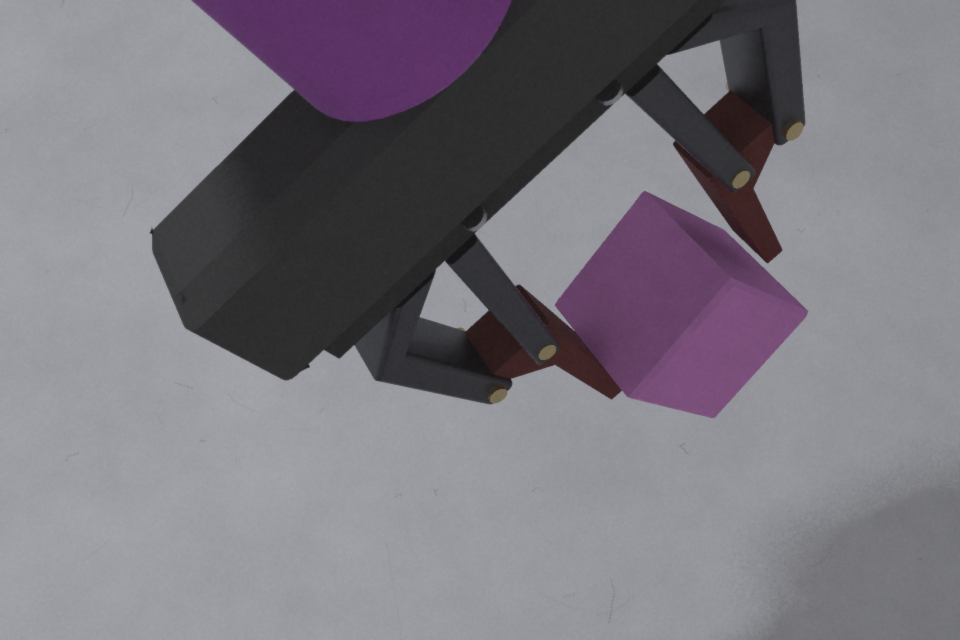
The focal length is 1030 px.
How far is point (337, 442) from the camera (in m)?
0.44
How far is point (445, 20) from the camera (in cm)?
14.8
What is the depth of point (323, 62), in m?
0.15
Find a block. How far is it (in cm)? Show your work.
Location: (678, 309)
Edge pixels: (600, 245), (748, 379)
Span in the image = √((748 - 600)² + (379 - 245)²) = 200 px
Physical span ≈ 5.1 cm
Depth = focal length · physical span / span in the image = 1030 · 5.1 / 200 = 26.3 cm
